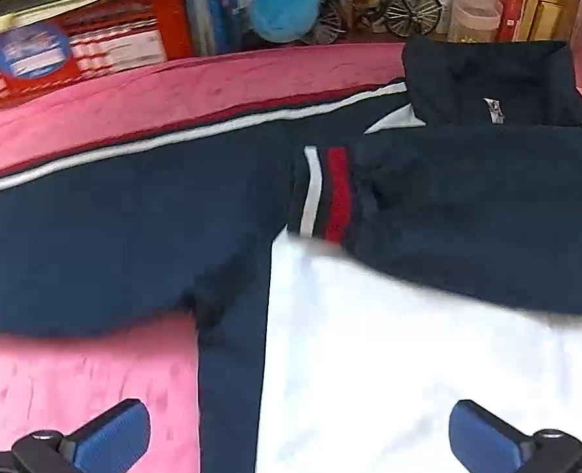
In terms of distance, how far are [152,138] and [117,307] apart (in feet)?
0.575

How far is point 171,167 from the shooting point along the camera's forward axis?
1.308 ft

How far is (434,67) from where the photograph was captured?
40.3cm

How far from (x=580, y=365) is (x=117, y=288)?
32.6cm

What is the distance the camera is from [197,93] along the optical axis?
46.7 centimetres

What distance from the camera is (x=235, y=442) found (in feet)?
0.870

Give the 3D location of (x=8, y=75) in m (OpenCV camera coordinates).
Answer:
(-0.329, -0.198, 0.479)

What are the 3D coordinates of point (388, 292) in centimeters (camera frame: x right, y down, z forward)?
(6.5, 3.7, 31.5)

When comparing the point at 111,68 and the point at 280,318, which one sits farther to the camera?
the point at 111,68

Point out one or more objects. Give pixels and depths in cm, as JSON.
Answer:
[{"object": "pink cloth", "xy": [39, 363], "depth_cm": 31.3}, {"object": "jacket", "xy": [526, 233], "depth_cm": 32.6}]

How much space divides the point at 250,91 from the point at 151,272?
22.3 cm

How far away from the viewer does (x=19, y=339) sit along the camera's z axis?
1.067ft

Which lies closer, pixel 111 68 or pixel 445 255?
pixel 445 255

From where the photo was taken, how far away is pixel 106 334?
0.324m

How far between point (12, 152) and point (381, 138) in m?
0.368

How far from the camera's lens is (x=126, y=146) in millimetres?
420

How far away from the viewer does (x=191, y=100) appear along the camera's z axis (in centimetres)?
46.3

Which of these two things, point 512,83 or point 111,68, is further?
point 111,68
